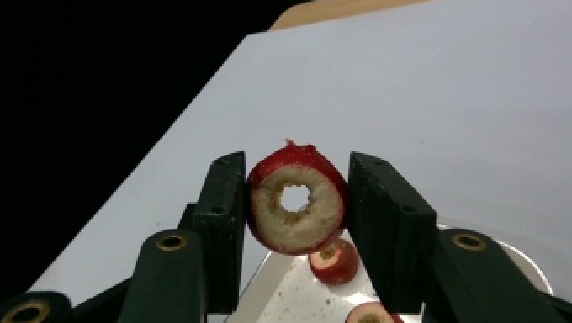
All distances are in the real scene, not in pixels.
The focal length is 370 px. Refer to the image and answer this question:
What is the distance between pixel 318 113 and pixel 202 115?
8.49 inches

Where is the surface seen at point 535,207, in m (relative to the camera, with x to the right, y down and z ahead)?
(0.127, 0.024, 0.194)

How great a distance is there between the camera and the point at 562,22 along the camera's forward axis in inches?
10.33

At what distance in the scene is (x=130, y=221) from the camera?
16.66 inches

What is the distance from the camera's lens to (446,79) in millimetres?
288

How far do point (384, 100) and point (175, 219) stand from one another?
0.232m

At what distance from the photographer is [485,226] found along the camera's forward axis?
7.93 inches

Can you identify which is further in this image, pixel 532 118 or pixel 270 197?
pixel 532 118

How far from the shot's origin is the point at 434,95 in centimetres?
28.4

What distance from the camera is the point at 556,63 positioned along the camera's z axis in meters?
0.244

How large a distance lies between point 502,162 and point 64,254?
19.60 inches

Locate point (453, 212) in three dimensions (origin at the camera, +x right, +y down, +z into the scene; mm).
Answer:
(96, 30, 216)

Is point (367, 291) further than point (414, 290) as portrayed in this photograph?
Yes

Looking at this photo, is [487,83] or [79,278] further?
[79,278]

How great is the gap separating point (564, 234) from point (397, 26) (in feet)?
0.851

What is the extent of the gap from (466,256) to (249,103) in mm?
400

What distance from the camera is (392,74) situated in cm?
32.9

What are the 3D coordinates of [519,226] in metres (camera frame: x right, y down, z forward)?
(0.118, 0.033, 0.193)

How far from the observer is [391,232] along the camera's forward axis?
75mm

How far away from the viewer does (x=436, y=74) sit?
298 mm

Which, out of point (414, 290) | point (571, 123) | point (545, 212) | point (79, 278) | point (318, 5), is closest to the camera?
point (414, 290)

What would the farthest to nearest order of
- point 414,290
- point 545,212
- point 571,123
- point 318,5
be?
point 318,5 > point 571,123 > point 545,212 > point 414,290
